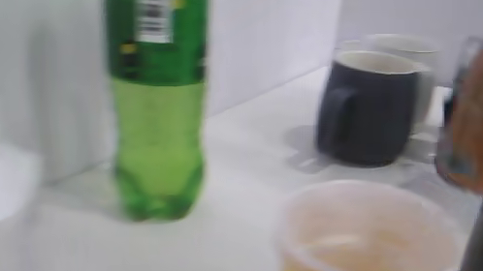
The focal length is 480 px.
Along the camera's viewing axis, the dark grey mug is forty centimetres out.
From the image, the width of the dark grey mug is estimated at nine centimetres.
